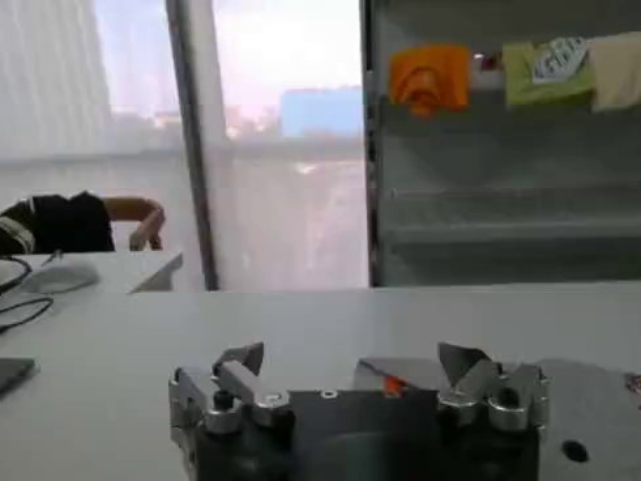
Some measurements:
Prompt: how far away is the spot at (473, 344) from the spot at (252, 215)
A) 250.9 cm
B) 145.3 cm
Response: B)

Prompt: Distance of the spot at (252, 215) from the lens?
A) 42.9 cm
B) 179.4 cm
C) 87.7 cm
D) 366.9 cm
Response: B)

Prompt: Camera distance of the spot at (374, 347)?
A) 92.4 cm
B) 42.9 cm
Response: B)

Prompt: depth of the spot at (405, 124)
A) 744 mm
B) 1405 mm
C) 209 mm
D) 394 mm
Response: B)

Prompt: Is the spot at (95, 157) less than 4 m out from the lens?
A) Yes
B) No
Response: A)

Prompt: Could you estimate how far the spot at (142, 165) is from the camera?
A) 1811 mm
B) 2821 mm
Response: A)

